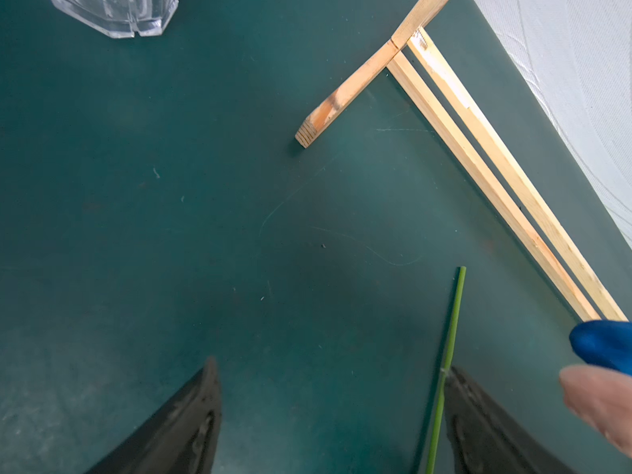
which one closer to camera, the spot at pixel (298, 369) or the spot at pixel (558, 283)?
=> the spot at pixel (298, 369)
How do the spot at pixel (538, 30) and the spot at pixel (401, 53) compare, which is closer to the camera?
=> the spot at pixel (401, 53)
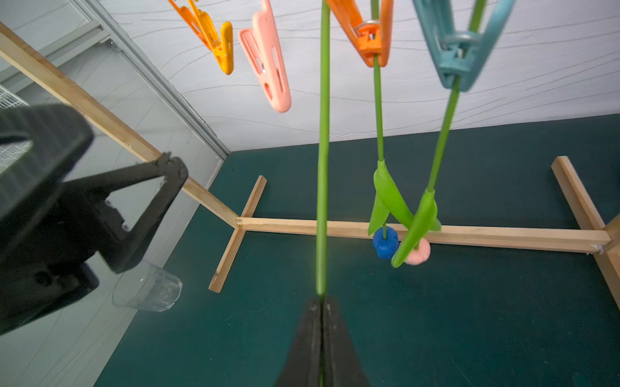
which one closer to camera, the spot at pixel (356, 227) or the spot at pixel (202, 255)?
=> the spot at pixel (356, 227)
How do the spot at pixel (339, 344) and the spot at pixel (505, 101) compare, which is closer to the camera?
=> the spot at pixel (339, 344)
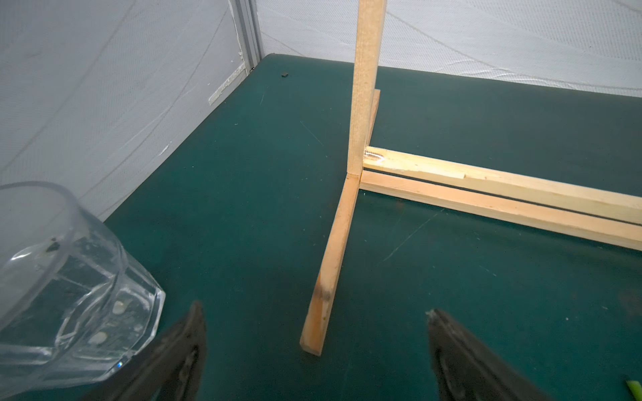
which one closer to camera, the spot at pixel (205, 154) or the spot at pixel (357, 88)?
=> the spot at pixel (357, 88)
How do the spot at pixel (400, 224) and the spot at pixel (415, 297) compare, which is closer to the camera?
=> the spot at pixel (415, 297)
